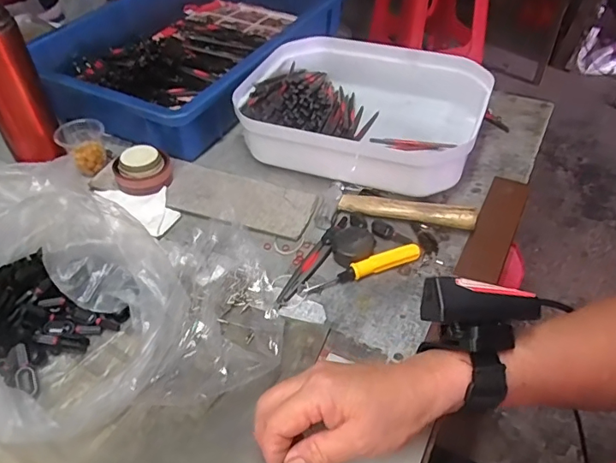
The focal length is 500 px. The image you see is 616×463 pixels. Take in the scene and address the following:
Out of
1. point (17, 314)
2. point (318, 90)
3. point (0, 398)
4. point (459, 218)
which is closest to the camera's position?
point (0, 398)

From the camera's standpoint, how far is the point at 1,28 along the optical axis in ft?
1.619

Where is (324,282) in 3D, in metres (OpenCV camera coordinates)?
(0.016, 0.048, 0.457)

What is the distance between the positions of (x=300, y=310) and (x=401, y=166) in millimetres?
174

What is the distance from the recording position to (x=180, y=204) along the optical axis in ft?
1.761

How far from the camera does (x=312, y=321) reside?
0.426 metres

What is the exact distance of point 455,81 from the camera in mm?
621

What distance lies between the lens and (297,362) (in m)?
0.399

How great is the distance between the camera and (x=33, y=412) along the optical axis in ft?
1.135

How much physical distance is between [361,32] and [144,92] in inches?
86.94

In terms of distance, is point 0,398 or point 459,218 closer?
point 0,398

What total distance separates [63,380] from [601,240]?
4.572 feet

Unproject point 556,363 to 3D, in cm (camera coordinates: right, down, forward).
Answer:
(16.0, 8.5, 31.3)

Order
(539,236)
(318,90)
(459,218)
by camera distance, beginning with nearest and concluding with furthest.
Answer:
(459,218) → (318,90) → (539,236)

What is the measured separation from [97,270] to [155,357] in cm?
10.8

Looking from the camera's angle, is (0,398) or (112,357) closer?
(0,398)

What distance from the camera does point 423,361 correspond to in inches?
12.46

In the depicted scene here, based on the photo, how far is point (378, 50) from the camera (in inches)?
25.50

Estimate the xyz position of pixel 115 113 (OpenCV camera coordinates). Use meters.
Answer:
(-0.223, -0.136, 0.589)

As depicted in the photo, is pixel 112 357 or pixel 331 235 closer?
pixel 112 357

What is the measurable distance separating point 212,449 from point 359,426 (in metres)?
0.124

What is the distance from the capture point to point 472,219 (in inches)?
18.99

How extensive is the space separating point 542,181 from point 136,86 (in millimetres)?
1329
